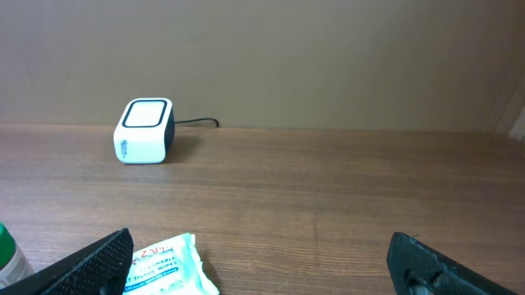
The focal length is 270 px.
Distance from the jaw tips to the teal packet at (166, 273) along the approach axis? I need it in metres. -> 0.104 m
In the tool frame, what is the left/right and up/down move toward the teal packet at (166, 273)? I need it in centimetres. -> 8.8 cm left; 14.0 cm down
